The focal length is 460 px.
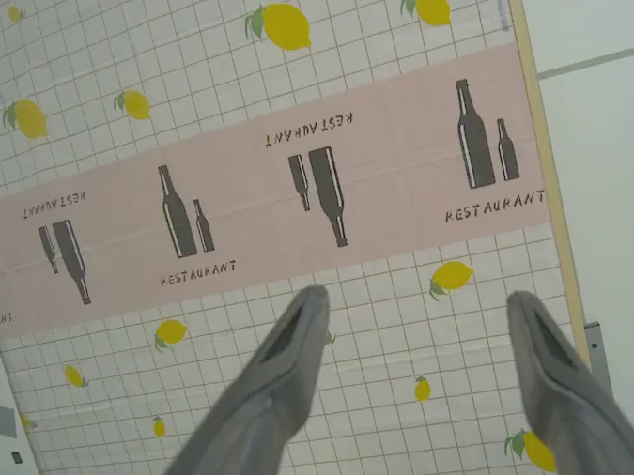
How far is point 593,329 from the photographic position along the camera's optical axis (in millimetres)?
828

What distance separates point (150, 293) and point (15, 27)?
0.611m

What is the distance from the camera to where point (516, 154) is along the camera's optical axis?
723 mm

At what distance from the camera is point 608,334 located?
2.740ft

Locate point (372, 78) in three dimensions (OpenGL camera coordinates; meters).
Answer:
(0.098, 0.275, -0.805)

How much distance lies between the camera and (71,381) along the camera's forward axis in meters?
1.104

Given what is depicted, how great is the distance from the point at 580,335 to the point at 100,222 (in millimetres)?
949

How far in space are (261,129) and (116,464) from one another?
31.95 inches

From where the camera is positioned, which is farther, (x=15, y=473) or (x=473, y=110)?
(x=15, y=473)

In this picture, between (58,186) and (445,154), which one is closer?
(445,154)

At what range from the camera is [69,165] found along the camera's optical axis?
3.411 ft

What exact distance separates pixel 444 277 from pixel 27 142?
905 millimetres

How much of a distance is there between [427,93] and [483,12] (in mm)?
154

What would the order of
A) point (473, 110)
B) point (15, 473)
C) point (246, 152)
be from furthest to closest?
point (15, 473) → point (246, 152) → point (473, 110)

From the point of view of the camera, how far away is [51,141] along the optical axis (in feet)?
3.443

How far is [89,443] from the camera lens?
1.110 metres

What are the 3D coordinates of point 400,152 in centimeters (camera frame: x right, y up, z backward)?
(14.7, 14.8, -79.6)

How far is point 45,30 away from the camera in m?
1.030

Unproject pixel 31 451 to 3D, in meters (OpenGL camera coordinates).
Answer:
(-0.665, -0.504, -1.173)

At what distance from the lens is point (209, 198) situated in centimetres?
93.6

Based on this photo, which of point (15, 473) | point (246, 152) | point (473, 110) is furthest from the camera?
point (15, 473)

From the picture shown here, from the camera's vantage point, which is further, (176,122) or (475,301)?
(176,122)

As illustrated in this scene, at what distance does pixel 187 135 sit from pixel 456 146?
51.0 centimetres
